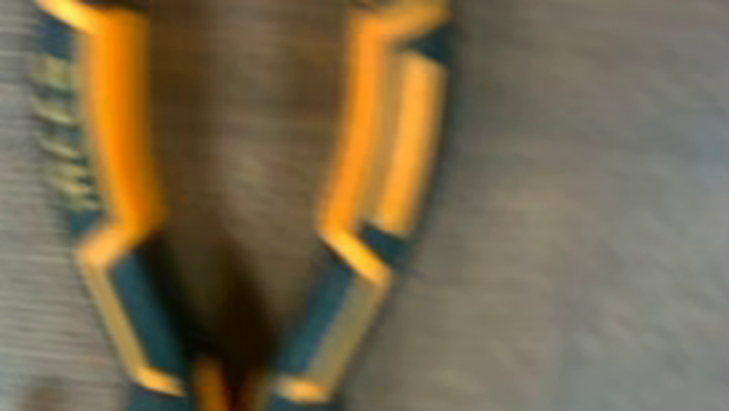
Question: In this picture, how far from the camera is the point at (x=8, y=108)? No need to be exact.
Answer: 14 centimeters or so.

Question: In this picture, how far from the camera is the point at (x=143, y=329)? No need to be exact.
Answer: 13 centimeters or so.

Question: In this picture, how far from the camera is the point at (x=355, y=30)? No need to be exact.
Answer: 14 centimeters or so.

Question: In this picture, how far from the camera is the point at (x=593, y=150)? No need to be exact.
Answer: 15 centimeters or so.

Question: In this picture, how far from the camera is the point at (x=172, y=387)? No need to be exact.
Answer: 13 centimeters or so.

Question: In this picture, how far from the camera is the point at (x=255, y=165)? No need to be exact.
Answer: 14 centimeters or so.

